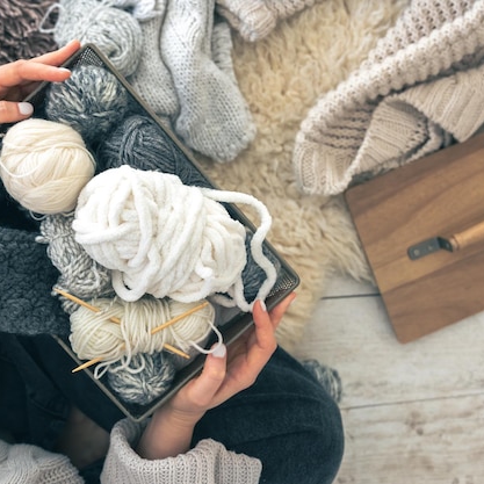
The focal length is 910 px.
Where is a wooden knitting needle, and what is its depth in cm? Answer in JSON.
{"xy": [117, 322], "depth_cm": 87.3}
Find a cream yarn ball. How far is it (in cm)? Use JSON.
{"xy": [43, 165], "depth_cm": 83.7}
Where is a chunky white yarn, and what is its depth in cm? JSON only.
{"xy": [168, 237], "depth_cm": 83.0}
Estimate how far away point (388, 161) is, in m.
1.187
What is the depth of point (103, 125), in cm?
89.8
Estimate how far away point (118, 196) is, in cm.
81.8
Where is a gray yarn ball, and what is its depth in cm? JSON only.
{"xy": [146, 151], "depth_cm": 87.8}
